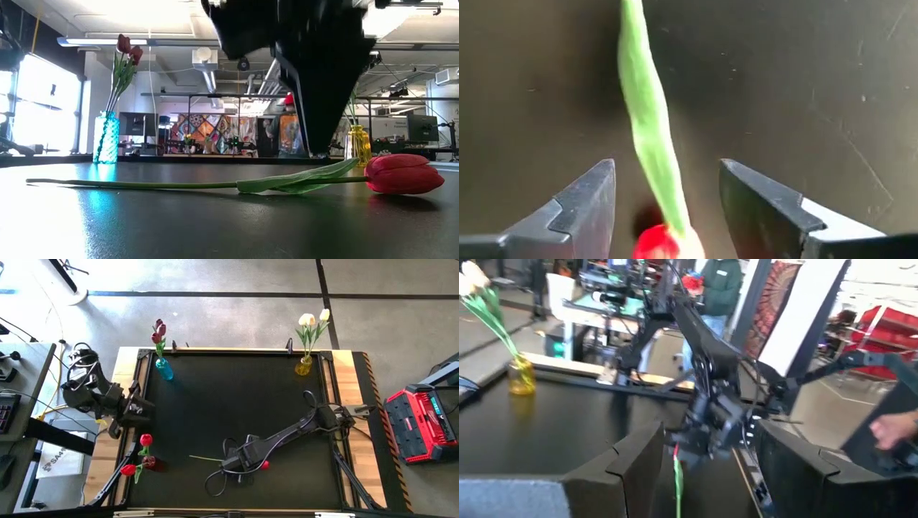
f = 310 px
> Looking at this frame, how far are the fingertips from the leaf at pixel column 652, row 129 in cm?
2.3 centimeters
